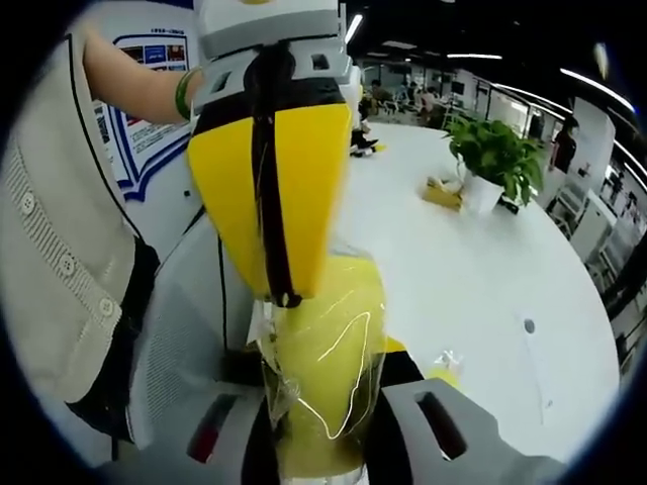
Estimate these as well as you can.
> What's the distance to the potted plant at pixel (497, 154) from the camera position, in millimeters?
Roughly 419 millimeters
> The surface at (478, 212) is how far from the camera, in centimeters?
Roughly 58 centimeters
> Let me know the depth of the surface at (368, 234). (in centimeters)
Roughly 52 centimeters
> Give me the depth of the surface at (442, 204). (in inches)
Roughly 24 inches
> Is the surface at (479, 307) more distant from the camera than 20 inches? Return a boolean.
False
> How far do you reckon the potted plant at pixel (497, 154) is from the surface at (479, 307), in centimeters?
Roughly 42 centimeters
